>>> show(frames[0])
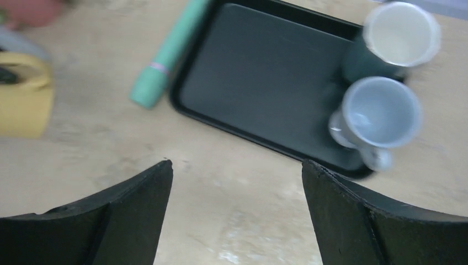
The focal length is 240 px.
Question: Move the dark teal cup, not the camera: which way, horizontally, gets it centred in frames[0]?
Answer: Left.

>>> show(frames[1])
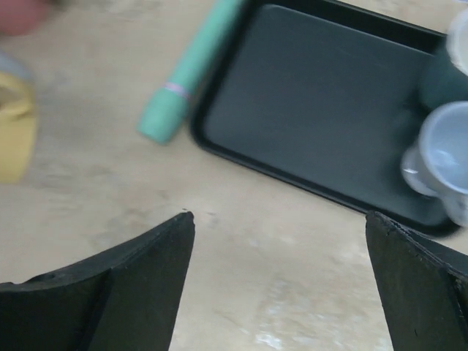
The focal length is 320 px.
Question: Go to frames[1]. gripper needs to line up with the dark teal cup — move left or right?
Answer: Right.

